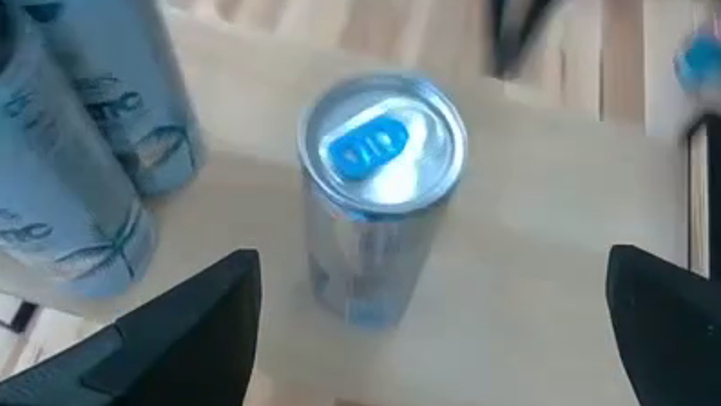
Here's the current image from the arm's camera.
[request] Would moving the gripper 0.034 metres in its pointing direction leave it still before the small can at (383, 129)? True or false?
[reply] true
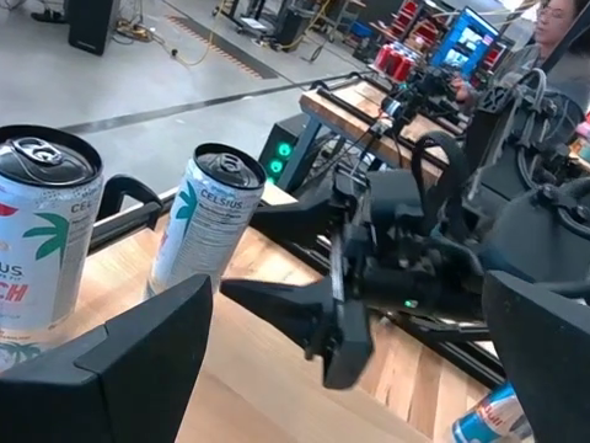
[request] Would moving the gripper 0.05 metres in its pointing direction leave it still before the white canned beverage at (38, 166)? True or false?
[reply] true
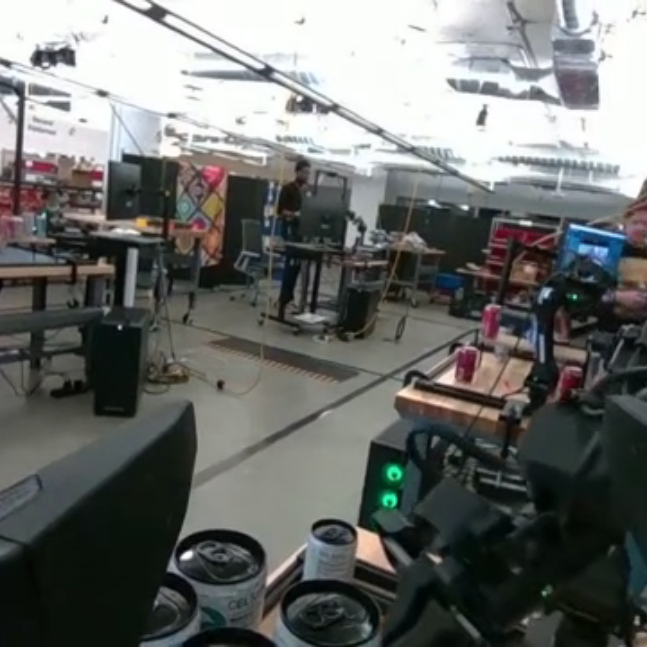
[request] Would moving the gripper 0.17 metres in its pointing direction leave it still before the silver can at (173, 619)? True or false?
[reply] false
